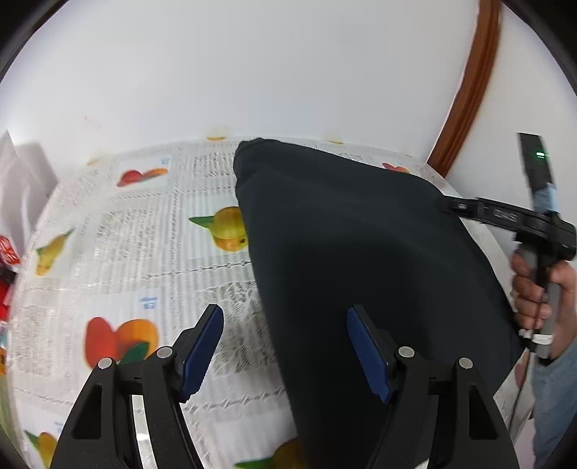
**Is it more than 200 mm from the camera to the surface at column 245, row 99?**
yes

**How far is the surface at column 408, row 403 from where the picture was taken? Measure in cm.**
4.7 cm

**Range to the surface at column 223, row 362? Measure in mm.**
137 mm

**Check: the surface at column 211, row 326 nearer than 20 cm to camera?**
yes

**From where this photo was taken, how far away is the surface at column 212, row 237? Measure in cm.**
20.6 cm

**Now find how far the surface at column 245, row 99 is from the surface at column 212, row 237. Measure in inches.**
10.9 in

